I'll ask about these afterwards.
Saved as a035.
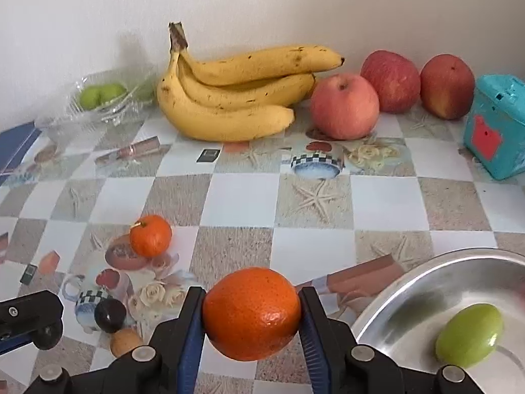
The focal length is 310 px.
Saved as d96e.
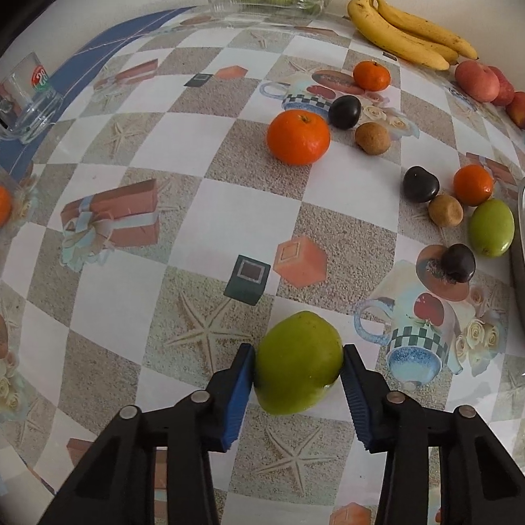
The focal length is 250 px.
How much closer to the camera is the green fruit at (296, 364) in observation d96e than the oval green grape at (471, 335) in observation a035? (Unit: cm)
4.5 centimetres
